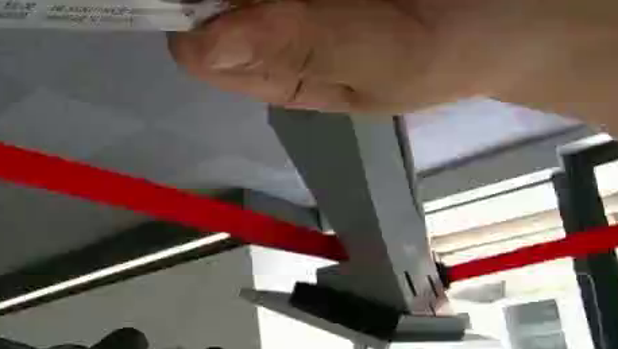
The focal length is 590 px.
the point at (73,124) depth (from camera) - 2.27 m
depth separation the point at (343,259) to the point at (177,284) - 2.06 m
viewer distance to the point at (87,115) - 2.24 m
